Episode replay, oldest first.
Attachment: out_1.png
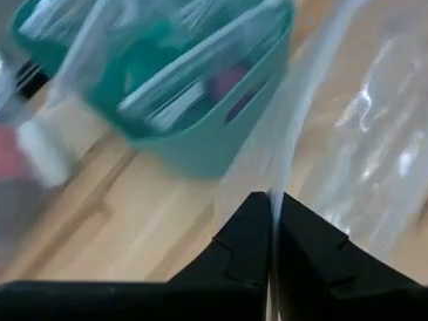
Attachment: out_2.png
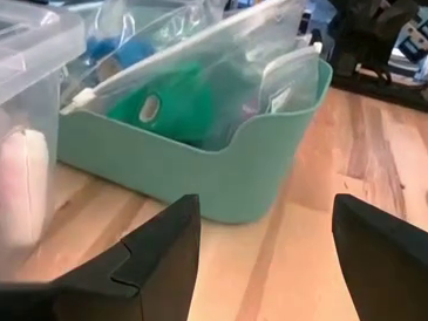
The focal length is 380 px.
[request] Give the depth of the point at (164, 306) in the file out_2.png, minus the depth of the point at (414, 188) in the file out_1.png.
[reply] -27.0 centimeters.
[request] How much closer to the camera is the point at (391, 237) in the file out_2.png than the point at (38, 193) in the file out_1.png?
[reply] 34.3 centimeters.
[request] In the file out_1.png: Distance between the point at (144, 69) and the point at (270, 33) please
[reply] 11.7 centimeters.
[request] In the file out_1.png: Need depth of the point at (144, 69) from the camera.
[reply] 34.3 centimeters.
